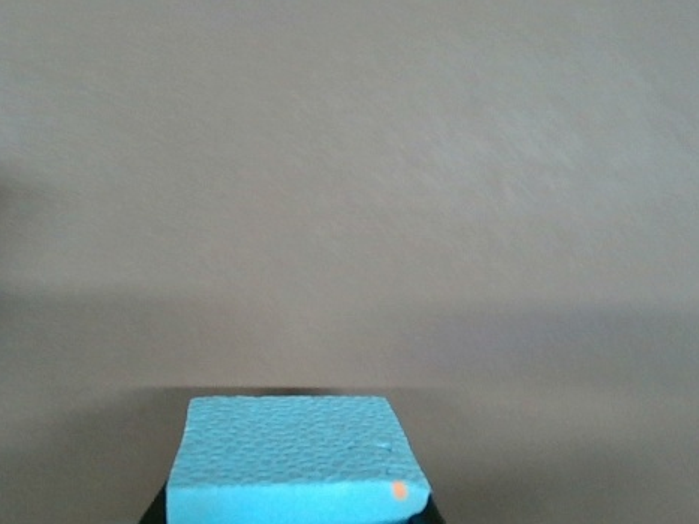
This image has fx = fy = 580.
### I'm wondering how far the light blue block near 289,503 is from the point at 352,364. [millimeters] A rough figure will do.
97mm

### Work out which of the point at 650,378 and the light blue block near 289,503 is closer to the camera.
The light blue block near 289,503

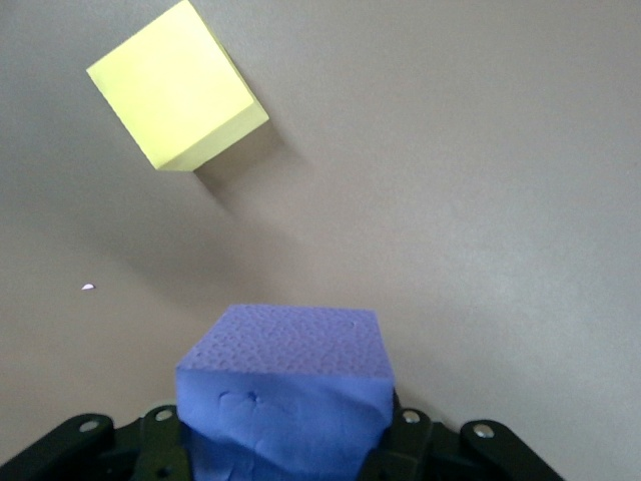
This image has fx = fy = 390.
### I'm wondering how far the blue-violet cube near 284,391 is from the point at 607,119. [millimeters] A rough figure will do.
279mm

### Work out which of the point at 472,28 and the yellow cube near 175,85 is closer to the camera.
The yellow cube near 175,85

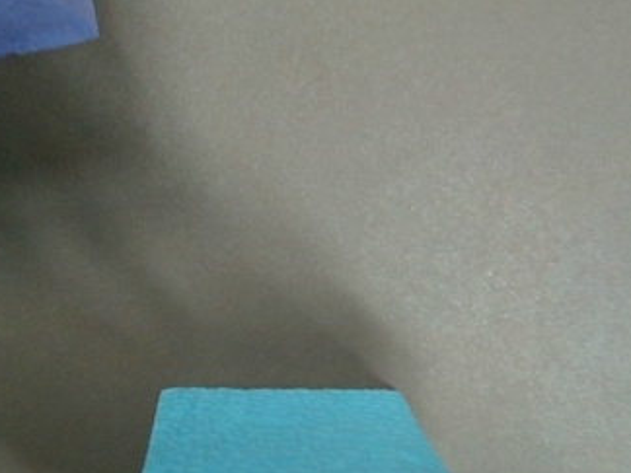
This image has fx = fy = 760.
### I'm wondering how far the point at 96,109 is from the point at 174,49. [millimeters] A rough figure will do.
22mm

